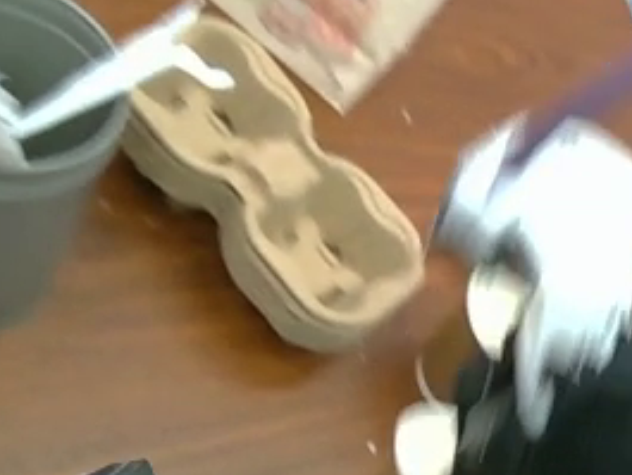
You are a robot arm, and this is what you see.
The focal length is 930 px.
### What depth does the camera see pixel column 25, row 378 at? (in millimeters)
513 mm or so.

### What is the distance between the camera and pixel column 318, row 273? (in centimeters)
I'd say 58.9 cm.

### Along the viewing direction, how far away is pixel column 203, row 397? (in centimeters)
54.8 cm.

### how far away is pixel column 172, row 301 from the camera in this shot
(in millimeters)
It's about 573 mm away.

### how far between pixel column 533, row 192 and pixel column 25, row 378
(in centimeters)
34.8 cm

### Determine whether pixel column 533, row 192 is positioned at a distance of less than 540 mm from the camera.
Yes

